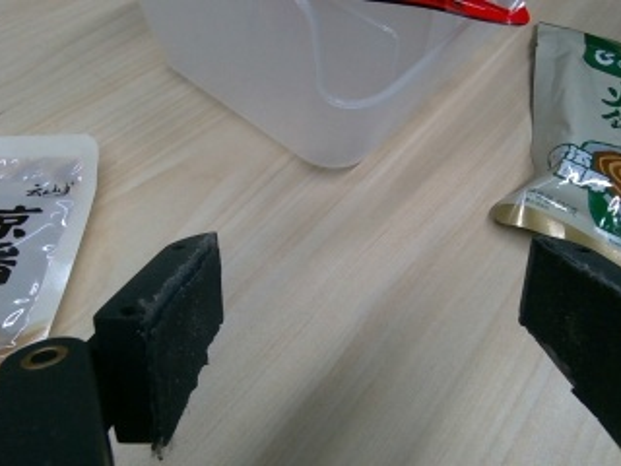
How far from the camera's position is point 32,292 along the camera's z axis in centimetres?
16.1

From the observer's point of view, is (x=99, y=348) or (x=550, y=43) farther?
(x=550, y=43)

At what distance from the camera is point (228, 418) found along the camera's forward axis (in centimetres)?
14.7

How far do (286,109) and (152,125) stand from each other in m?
0.08

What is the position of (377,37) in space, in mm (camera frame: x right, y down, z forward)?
(41, -119, 255)

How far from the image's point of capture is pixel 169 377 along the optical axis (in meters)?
0.07

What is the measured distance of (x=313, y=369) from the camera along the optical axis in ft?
0.51

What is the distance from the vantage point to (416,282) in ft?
0.57

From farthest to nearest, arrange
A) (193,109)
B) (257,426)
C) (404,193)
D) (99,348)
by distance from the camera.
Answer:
(193,109)
(404,193)
(257,426)
(99,348)

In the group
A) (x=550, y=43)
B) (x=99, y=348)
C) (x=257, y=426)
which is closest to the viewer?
(x=99, y=348)

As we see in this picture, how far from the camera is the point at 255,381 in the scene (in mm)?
153

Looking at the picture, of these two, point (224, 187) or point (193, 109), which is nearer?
point (224, 187)

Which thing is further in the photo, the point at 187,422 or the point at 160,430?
the point at 187,422

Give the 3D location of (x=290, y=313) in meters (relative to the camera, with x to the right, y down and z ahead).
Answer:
(-0.008, 0.032, 0.166)

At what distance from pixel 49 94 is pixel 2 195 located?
2.64 inches

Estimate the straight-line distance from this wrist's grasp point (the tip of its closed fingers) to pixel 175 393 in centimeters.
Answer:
5.8

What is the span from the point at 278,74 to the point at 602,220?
151mm

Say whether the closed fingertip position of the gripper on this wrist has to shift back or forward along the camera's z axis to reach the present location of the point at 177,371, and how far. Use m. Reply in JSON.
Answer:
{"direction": "back", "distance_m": 0.035}

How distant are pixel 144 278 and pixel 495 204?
0.535ft

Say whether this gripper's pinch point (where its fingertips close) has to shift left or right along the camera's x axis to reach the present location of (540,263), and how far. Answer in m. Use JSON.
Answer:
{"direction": "right", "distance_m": 0.030}

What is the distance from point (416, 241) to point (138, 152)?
13.6 centimetres

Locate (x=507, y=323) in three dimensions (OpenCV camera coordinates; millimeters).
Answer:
(80, 37, 166)

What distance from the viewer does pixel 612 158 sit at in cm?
18.7

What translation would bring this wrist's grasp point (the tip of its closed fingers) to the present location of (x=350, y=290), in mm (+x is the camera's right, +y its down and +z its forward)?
(0, 16, 59)

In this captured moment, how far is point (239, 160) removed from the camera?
203 mm

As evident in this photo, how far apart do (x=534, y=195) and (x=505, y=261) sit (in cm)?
3.2

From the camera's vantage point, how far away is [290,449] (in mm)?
142
